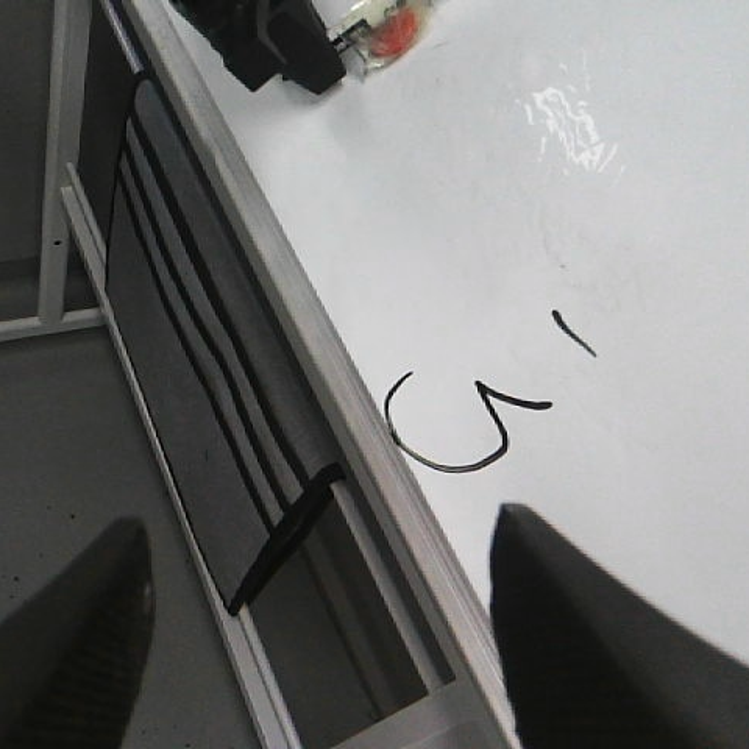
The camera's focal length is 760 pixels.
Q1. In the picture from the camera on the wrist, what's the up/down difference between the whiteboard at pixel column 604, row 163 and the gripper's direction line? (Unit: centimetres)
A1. up: 3.3 cm

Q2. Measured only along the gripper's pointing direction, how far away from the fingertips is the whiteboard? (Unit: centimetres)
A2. 24.5 cm

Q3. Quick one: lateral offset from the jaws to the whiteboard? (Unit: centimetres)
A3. right: 12.4 cm

